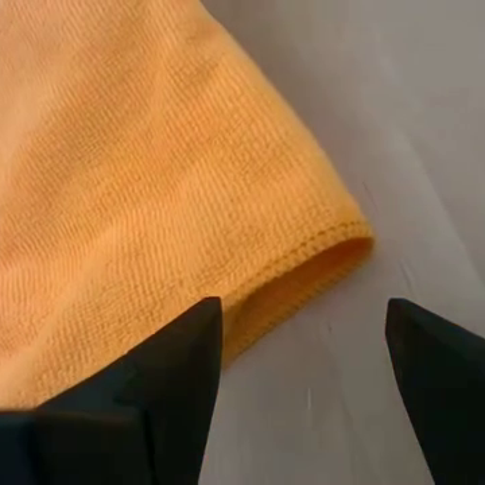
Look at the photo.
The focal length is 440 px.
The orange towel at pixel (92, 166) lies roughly 97 mm from the fingertips.
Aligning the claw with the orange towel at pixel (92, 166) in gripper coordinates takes 74 mm left and 28 mm up.
